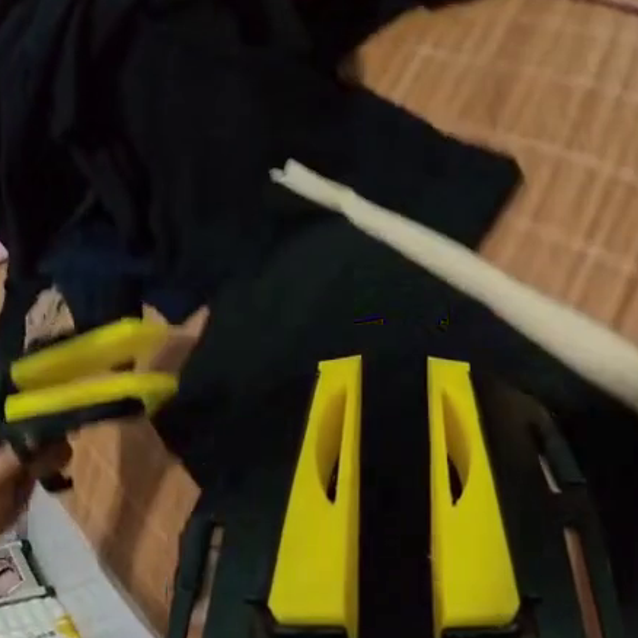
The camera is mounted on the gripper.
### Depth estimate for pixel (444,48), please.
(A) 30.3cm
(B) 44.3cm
(A) 30.3cm

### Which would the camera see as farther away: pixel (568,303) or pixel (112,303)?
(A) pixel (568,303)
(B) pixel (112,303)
(B) pixel (112,303)

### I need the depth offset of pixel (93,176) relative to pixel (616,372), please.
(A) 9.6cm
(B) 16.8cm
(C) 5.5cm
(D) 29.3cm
(B) 16.8cm

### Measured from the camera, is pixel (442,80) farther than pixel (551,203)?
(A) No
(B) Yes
(B) Yes

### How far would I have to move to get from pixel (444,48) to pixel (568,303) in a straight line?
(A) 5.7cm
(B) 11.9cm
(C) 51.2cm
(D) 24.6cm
(D) 24.6cm

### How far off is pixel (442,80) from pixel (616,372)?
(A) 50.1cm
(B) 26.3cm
(B) 26.3cm

